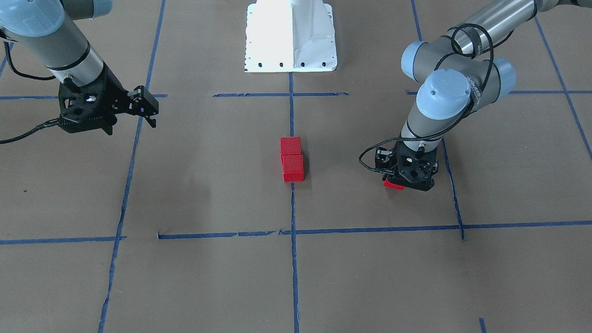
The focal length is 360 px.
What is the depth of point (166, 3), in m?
1.122
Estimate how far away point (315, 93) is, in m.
1.007
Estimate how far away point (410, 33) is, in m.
1.114
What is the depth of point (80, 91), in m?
0.581
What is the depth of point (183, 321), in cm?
74.9
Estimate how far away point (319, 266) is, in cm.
80.7
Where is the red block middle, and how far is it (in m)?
(293, 166), 0.848 m
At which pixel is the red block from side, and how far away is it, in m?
(289, 145), 0.872 m
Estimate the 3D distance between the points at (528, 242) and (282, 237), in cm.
58.2
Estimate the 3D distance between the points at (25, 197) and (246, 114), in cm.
55.6
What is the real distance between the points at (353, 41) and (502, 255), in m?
0.730
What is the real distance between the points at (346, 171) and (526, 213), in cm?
45.6
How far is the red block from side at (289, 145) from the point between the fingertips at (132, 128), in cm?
34.2
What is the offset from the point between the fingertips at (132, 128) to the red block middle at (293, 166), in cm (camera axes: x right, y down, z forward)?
33.3, 7.4, 9.4
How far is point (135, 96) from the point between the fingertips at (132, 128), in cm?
10.7
